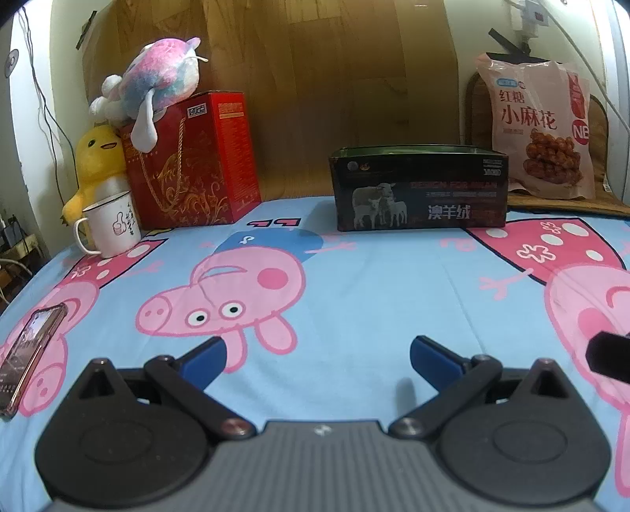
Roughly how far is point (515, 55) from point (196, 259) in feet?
2.006

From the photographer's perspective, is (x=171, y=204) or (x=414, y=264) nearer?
(x=414, y=264)

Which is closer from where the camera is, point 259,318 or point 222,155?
point 259,318

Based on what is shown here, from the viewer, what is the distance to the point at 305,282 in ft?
0.796

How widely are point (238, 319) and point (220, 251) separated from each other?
13.3 centimetres

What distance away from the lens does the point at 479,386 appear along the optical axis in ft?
0.225

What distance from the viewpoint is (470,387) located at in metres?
0.069

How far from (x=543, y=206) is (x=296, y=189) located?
40.3cm

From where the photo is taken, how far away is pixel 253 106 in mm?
437

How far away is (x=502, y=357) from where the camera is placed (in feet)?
0.480

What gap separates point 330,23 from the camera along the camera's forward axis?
0.346 metres

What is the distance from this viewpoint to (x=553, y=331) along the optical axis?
0.150m

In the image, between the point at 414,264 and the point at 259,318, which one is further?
the point at 414,264

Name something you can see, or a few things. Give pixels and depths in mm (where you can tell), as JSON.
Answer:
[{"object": "yellow duck toy", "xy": [97, 162], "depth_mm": 356}, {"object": "phone", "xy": [28, 351]}, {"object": "pink snack bag", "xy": [540, 130], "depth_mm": 318}, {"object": "wooden board", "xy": [315, 79], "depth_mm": 402}, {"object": "white mug", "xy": [112, 223], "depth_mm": 348}, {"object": "red gift box", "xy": [193, 166], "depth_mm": 377}]

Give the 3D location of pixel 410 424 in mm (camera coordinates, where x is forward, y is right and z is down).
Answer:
(58, 20, 35)

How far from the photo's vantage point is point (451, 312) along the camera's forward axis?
187 mm

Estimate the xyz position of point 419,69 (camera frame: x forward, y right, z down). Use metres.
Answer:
(0.368, 0.153, -0.316)

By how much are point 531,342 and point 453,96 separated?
0.416 metres
